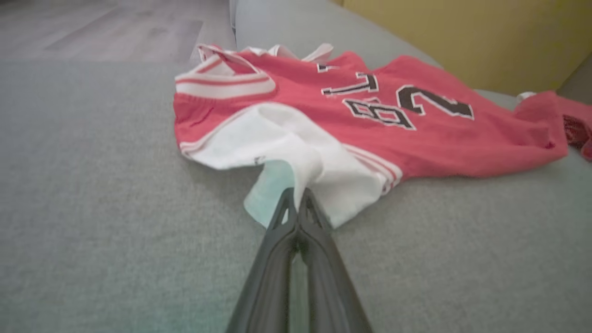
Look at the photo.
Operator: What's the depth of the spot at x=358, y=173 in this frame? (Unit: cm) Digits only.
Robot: 12.2
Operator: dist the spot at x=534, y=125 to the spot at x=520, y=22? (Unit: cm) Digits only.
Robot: 51.0
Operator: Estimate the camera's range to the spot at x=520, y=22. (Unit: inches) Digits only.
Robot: 19.4
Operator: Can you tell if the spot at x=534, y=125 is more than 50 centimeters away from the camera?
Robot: no
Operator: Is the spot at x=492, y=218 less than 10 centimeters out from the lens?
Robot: no
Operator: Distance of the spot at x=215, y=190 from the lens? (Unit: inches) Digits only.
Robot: 5.2
